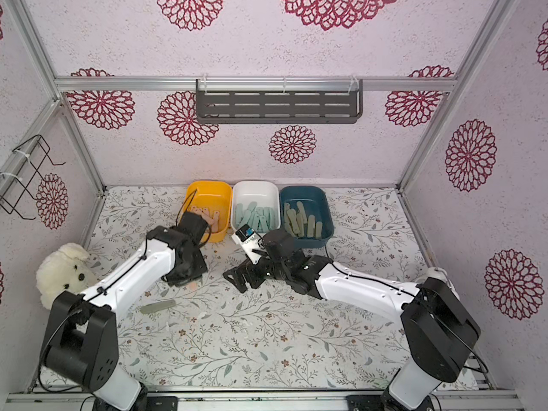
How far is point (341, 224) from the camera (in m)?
1.129
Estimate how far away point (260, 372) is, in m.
0.819
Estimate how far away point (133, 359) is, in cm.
84.0
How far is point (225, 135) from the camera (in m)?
1.112
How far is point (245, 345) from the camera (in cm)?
86.2
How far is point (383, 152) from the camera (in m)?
1.167
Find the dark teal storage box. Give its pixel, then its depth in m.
(315, 199), 1.163 m
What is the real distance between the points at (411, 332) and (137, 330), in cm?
69.2
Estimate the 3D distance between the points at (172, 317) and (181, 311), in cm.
3.0
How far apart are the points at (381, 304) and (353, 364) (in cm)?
39.8
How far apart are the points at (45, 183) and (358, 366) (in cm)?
100.4
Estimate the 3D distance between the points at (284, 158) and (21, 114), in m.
0.824
